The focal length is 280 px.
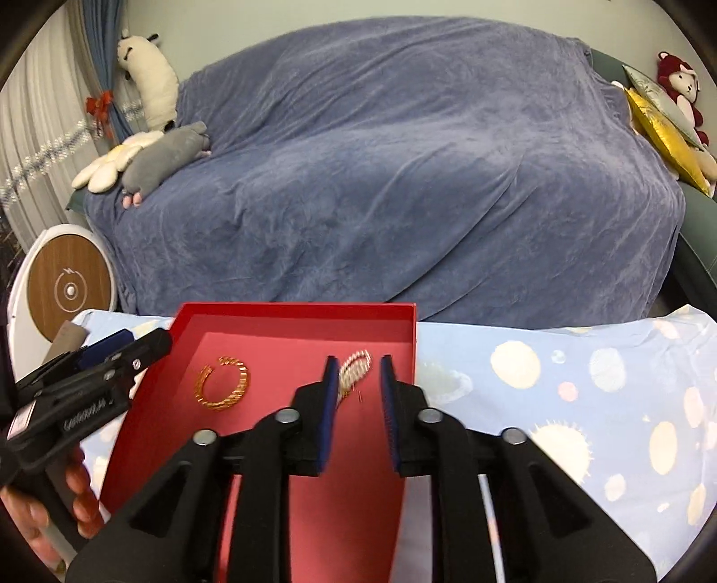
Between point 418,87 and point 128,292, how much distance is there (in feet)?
4.70

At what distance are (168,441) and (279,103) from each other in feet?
3.54

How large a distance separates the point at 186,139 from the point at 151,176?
0.22 metres

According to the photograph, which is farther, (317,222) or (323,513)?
(317,222)

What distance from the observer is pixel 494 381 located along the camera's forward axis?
198 millimetres

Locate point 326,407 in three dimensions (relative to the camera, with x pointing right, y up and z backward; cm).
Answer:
(-1.0, -3.8, -8.4)

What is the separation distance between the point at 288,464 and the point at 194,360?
10.11 inches

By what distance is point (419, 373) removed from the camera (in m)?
0.22

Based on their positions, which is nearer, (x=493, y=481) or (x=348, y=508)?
(x=493, y=481)

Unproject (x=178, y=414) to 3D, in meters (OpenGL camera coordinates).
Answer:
(-0.181, -0.123, -0.212)

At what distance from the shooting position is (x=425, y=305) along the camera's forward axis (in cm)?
67.4

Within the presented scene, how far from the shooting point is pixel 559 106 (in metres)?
0.61

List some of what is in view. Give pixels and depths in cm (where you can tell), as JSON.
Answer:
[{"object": "red box", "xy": [291, 309], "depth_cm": 22.9}, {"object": "pearl bracelet", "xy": [354, 371]}, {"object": "light blue planet-print cloth", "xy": [582, 404], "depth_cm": 16.1}, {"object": "gold bangle", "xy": [222, 388]}]

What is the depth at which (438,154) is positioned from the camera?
0.55 meters

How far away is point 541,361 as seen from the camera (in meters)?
0.20

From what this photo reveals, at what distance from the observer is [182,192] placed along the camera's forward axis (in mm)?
710

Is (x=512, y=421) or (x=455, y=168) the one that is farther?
(x=455, y=168)

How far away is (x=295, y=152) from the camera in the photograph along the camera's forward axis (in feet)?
2.29
